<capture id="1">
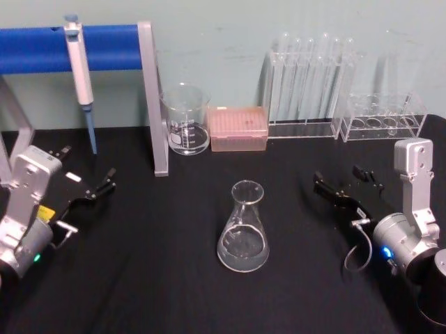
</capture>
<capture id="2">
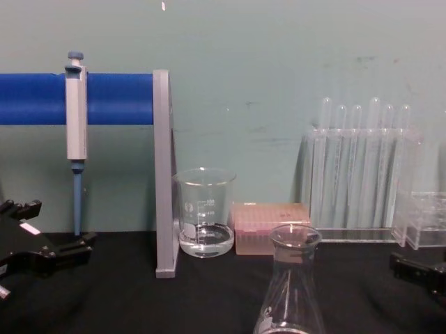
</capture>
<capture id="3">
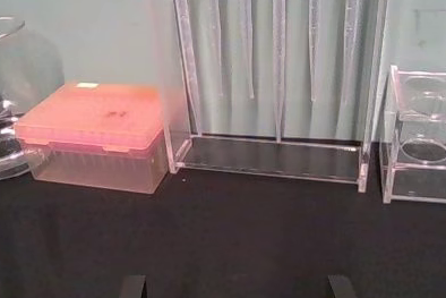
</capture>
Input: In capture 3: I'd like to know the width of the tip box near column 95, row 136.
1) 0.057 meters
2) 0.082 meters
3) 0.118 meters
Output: 3
